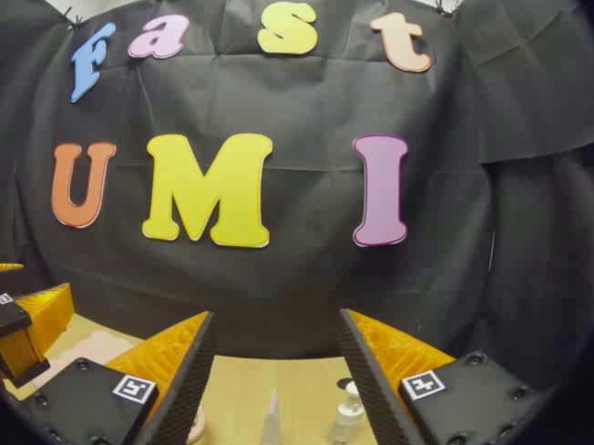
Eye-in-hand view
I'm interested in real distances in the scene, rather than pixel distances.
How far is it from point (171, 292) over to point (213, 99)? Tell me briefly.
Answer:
62.1 cm
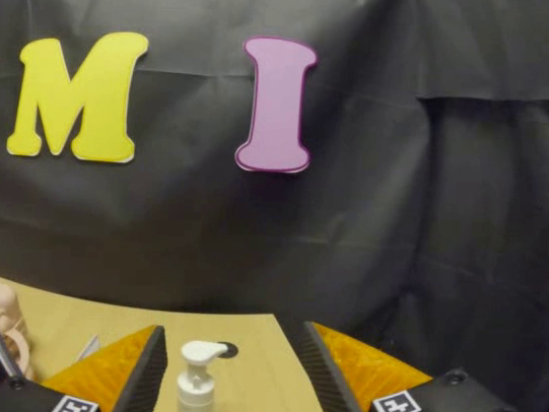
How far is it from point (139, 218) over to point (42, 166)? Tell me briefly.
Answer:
26.2 cm
